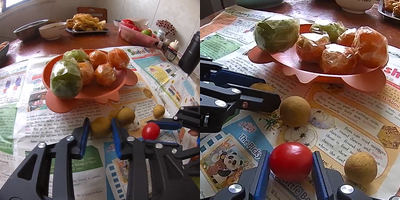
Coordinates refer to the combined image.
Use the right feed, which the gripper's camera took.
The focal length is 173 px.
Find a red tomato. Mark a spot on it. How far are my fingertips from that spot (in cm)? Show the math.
Where the fingertips would meet: pixel (291, 161), depth ≈ 12.9 cm
Red tomato: pixel (291, 161), depth ≈ 10.6 cm
Ahead = object depth − fingertip depth = 10.6 − 12.9 = -2.3 cm
Right of the fingertips ≈ 0.0 cm
Down from the fingertips ≈ -0.7 cm
Distance = √(ahead² + right² + down²) = √((-2.3)² + 0.0² + (-0.7)²) = 2.4 cm
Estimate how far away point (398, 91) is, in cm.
17.0
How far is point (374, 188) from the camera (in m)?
0.110
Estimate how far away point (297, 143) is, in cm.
11.8
